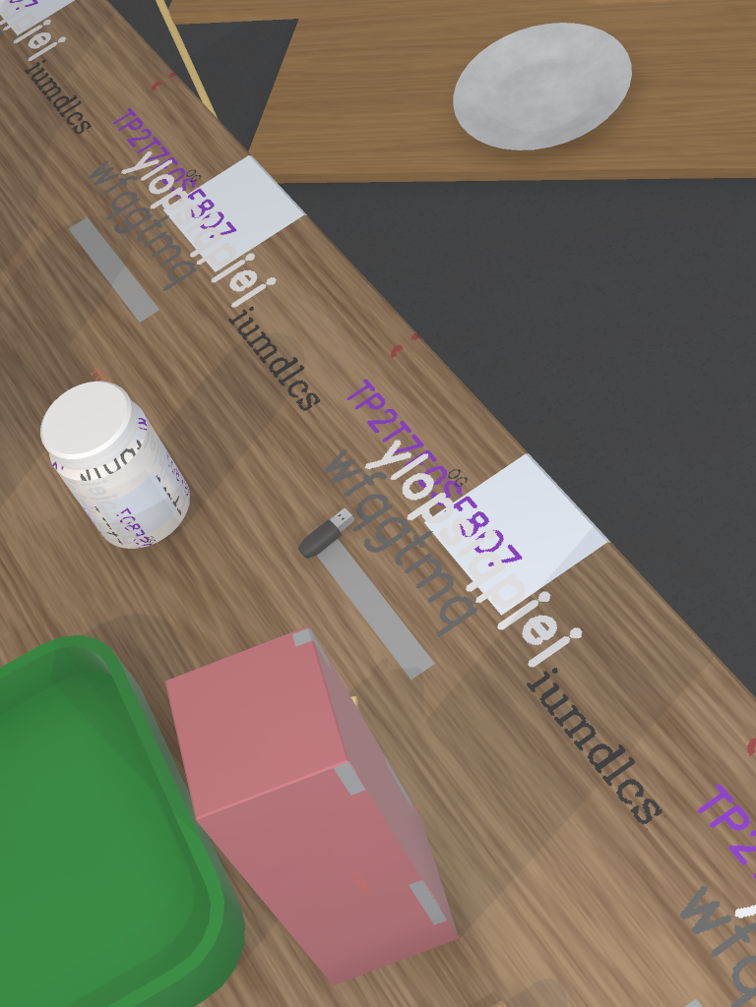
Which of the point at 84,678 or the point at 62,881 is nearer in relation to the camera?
the point at 62,881

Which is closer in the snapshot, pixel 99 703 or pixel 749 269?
pixel 99 703

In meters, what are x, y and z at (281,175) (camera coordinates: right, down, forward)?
(-0.125, -0.423, 2.225)

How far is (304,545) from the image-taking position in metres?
1.020

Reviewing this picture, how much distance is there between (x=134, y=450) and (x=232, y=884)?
25.6 centimetres

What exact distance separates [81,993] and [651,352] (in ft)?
3.921

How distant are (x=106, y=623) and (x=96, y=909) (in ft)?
0.601

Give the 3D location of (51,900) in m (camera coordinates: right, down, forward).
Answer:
(-0.177, 0.215, 0.937)

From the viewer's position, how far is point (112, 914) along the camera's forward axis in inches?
36.33

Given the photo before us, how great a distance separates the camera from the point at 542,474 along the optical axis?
1.016m

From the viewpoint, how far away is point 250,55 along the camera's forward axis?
94.60 inches

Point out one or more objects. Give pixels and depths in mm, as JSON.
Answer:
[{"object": "plug", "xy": [325, 534], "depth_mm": 1020}]

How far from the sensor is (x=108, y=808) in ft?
3.152

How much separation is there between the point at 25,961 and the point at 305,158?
148.0cm

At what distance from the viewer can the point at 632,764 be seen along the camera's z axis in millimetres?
896

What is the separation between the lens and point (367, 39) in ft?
7.644

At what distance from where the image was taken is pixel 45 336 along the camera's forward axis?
1193 millimetres

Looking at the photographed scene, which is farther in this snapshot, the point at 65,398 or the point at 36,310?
the point at 36,310
